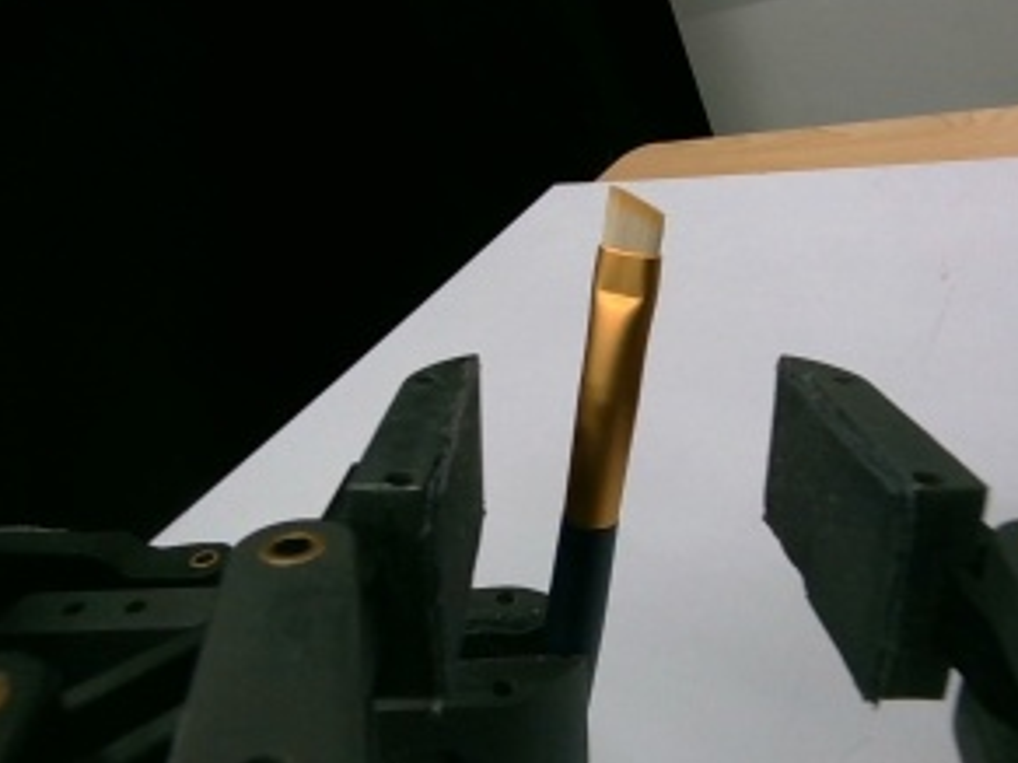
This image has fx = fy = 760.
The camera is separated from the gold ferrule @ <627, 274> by 0.09 m.
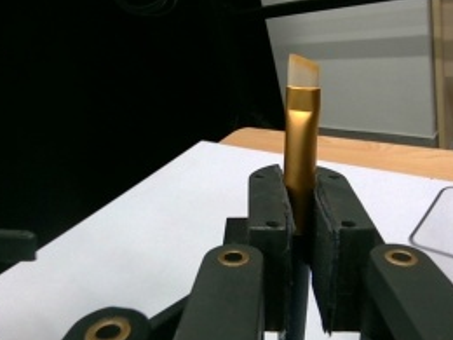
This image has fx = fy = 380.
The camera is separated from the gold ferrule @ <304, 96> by 0.09 m.
